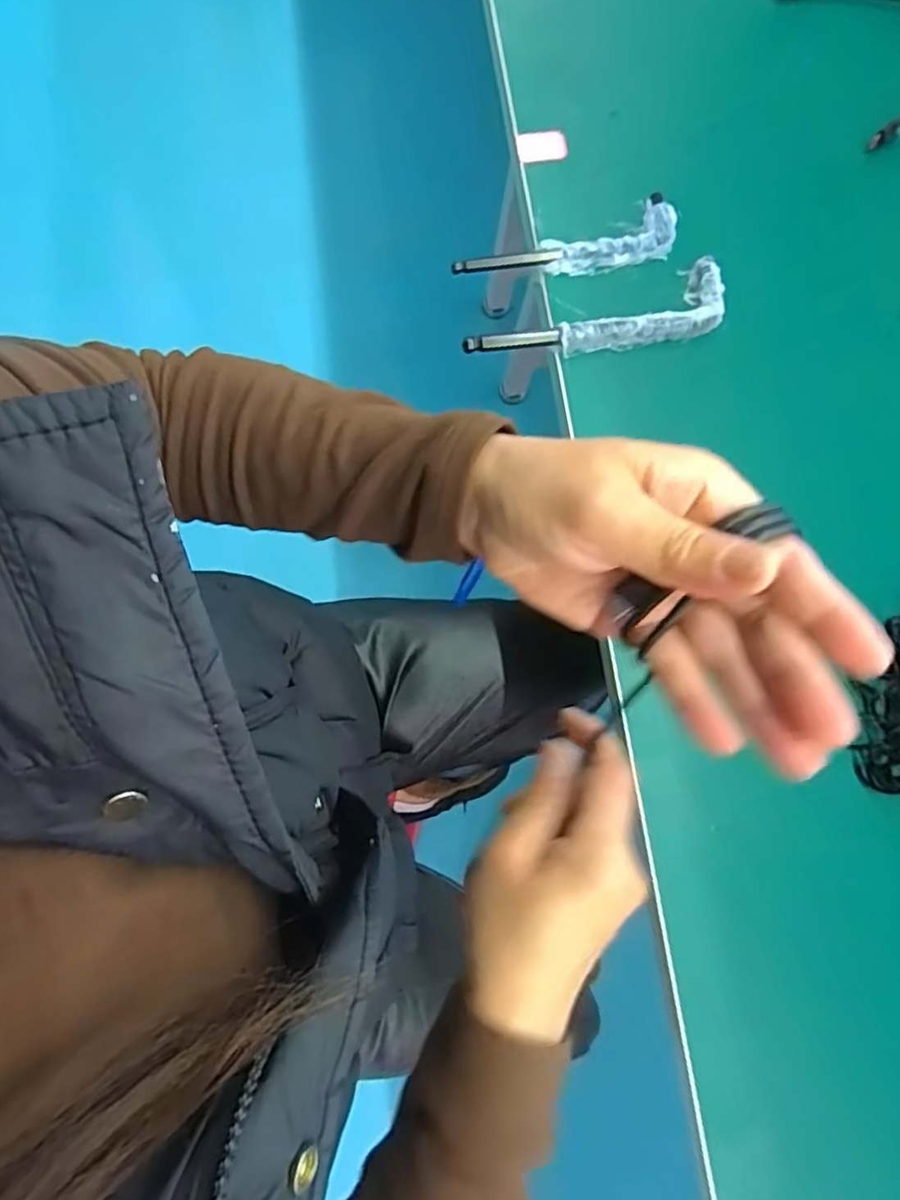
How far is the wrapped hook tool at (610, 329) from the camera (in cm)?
42.7
